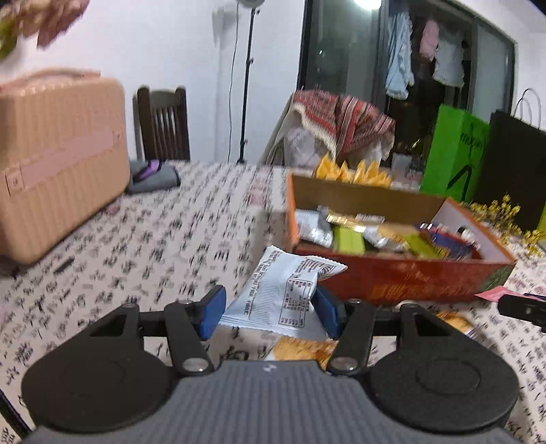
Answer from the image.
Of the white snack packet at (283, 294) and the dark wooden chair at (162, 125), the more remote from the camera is the dark wooden chair.
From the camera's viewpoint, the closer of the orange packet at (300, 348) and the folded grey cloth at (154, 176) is the orange packet.
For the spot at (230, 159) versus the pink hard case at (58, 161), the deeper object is the spot at (230, 159).
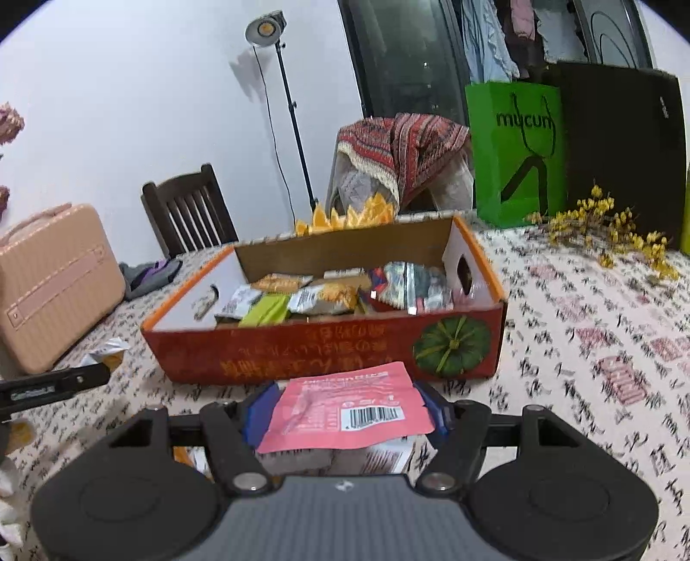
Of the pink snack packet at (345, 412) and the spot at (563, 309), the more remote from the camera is the spot at (563, 309).
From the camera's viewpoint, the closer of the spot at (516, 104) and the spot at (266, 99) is the spot at (516, 104).
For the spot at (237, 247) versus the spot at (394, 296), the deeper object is the spot at (237, 247).
